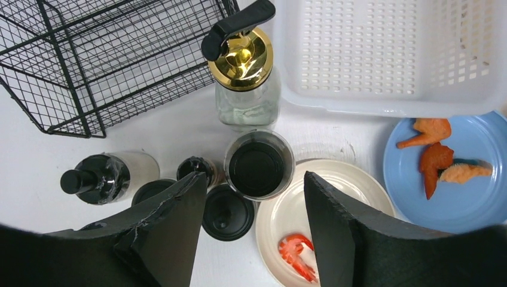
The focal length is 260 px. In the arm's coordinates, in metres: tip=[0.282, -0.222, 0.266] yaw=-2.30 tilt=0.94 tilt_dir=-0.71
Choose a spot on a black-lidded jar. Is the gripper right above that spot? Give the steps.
Black-lidded jar: at (258, 161)
Going straight down, the gripper lands at: (254, 178)
Gap right in the image ≈ 0.003 m
Gap up in the image ≈ 0.009 m
Image right, in the arm's axes = (cos(yaw), sin(yaw)) = (cos(-2.30), sin(-2.30)) = (-0.666, -0.746)
Image up, in the arm's axes = (-sin(yaw), cos(yaw)) = (0.746, -0.666)
Move = gap right · image right + gap up · image up = 0.003 · (-0.666, -0.746) + 0.009 · (0.746, -0.666) = (0.005, -0.008) m
New position = tip + move = (0.282, -0.222) + (0.005, -0.008) = (0.287, -0.230) m
Distance to move = √(0.005² + (-0.008)²) = 0.009 m
Lined up (within 0.02 m)? 0.009 < 0.02, so yes
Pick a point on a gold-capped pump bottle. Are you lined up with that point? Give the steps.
Gold-capped pump bottle: at (242, 78)
Going straight down, the gripper lands at: (254, 178)
Gap right in the image ≈ -0.005 m
Gap up in the image ≈ 0.052 m
Image right, in the arm's axes = (cos(yaw), sin(yaw)) = (cos(-2.30), sin(-2.30)) = (-0.666, -0.746)
Image up, in the arm's axes = (-sin(yaw), cos(yaw)) = (0.746, -0.666)
Move = gap right · image right + gap up · image up = -0.005 · (-0.666, -0.746) + 0.052 · (0.746, -0.666) = (0.042, -0.031) m
New position = tip + move = (0.282, -0.222) + (0.042, -0.031) = (0.324, -0.253) m
Distance to move = √(0.042² + (-0.031)²) = 0.052 m
Lined up (within 0.02 m)? 0.052 ≥ 0.02, so no
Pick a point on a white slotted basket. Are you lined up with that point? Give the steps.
White slotted basket: at (382, 54)
Going straight down, the gripper lands at: (254, 178)
Gap right in the image ≈ 0.186 m
Gap up in the image ≈ 0.176 m
Image right, in the arm's axes = (cos(yaw), sin(yaw)) = (cos(-2.30), sin(-2.30)) = (-0.666, -0.746)
Image up, in the arm's axes = (-sin(yaw), cos(yaw)) = (0.746, -0.666)
Move = gap right · image right + gap up · image up = 0.186 · (-0.666, -0.746) + 0.176 · (0.746, -0.666) = (0.007, -0.256) m
New position = tip + move = (0.282, -0.222) + (0.007, -0.256) = (0.289, -0.478) m
Distance to move = √(0.007² + (-0.256)²) = 0.256 m
Lined up (within 0.02 m)? 0.256 ≥ 0.02, so no
